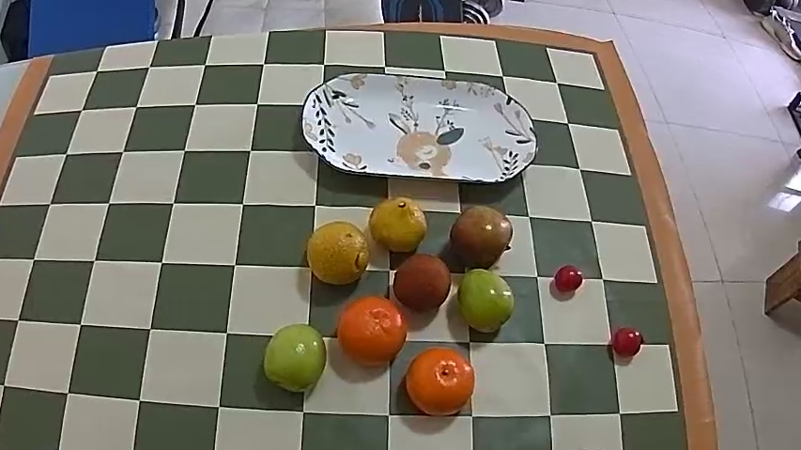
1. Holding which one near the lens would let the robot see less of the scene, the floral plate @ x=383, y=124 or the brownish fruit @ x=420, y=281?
the floral plate
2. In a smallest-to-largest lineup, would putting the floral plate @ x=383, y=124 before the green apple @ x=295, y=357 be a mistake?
yes
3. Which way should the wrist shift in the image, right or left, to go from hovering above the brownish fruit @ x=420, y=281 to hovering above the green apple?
left
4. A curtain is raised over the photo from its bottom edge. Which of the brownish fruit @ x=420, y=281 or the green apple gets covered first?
the green apple
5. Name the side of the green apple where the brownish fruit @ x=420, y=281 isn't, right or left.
left
